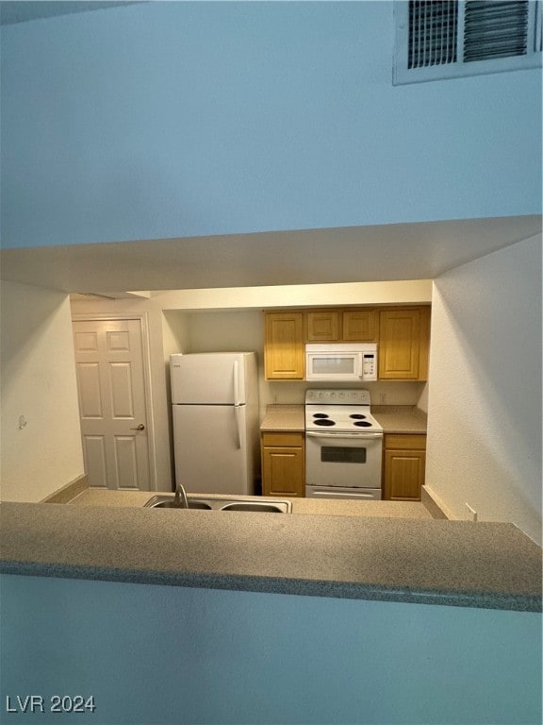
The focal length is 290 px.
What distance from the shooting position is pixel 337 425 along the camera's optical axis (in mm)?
2811

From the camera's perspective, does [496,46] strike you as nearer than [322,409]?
Yes

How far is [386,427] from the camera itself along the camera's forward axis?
2.75m

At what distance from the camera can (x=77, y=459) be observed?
5.06 ft

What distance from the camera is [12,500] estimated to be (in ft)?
3.84

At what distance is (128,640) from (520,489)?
3.44 ft

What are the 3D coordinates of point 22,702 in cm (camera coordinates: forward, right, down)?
(78, -67, 91)

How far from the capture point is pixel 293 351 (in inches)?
120

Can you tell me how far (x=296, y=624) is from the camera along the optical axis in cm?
66

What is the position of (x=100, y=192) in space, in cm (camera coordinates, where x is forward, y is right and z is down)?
(70, -41, -41)

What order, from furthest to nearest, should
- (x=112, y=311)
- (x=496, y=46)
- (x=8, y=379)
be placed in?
(x=112, y=311) → (x=8, y=379) → (x=496, y=46)

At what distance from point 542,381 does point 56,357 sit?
5.95ft

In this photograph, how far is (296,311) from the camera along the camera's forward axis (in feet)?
9.87

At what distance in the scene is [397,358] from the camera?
9.55ft

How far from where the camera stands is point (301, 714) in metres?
0.69

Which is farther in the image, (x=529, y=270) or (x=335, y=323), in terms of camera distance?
(x=335, y=323)

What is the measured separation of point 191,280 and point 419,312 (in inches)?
93.8

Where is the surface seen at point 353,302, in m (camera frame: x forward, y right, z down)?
(2.60, 0.73, -0.53)

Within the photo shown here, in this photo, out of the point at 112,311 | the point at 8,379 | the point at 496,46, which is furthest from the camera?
the point at 112,311

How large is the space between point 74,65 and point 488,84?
36.6 inches

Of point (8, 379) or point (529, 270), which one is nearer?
point (529, 270)

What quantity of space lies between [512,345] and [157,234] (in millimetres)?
936

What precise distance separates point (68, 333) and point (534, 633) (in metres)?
1.96
